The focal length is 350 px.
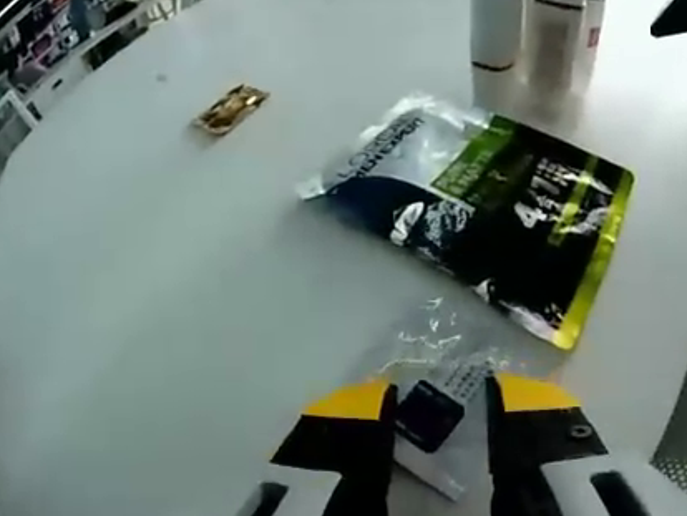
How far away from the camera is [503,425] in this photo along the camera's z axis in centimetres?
6.9

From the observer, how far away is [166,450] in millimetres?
138

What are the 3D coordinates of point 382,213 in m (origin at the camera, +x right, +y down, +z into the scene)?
(0.019, -0.022, 0.172)

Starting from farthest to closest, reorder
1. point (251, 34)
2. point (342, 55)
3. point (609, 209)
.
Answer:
point (251, 34) → point (342, 55) → point (609, 209)

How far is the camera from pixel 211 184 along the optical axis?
9.05 inches

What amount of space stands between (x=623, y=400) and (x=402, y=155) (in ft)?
0.554

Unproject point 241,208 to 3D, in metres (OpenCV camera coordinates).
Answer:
(-0.063, -0.029, 0.208)

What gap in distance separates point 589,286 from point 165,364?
0.686 ft

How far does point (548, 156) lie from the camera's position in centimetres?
16.7

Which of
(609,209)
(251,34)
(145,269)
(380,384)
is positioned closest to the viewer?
(380,384)

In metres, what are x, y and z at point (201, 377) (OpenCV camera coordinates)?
(-0.071, 0.058, 0.154)

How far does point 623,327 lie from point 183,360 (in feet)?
0.675

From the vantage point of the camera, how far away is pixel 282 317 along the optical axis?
6.33 inches

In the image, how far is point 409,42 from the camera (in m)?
0.284

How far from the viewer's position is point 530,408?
0.073 metres

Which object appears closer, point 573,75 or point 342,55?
point 573,75

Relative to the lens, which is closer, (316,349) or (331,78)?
(316,349)

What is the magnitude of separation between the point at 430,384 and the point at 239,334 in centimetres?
9.0

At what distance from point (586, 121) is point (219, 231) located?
9.64 inches

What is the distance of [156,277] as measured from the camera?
19.7cm

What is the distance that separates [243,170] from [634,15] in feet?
1.752

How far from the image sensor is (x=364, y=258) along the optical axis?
0.546 feet

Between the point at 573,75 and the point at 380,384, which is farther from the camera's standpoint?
the point at 573,75
